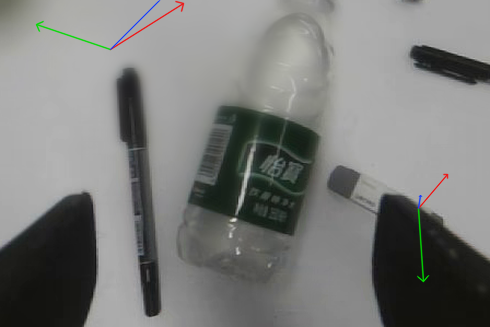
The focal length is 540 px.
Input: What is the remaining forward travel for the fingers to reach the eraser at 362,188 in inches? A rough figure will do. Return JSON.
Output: {"result_in": 7}
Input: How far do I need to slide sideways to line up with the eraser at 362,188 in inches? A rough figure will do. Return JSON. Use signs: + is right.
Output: {"right_in": 3}
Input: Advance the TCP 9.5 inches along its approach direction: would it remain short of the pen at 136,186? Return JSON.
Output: {"result": false}
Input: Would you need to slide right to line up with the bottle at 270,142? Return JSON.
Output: {"result": true}
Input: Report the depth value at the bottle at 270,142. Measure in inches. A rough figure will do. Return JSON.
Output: {"result_in": 10}
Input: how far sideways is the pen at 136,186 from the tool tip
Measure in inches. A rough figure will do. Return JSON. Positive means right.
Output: {"right_in": -2}
